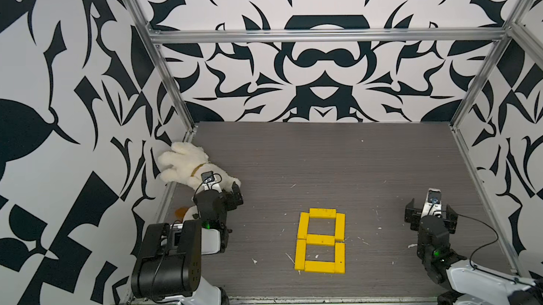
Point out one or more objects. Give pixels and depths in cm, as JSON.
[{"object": "yellow block", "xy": [339, 249], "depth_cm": 87.7}, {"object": "yellow block front edge", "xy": [312, 267], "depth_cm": 84.5}]
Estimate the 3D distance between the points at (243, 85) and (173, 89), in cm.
27.0
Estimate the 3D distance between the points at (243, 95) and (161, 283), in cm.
85.4
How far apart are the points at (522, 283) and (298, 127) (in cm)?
92.7
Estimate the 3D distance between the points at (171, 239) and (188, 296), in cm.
11.0
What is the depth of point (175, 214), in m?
0.935
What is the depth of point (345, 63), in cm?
104.9
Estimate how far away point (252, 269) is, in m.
0.859
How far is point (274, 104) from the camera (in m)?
1.189
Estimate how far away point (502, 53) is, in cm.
98.5
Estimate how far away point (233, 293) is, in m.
0.812
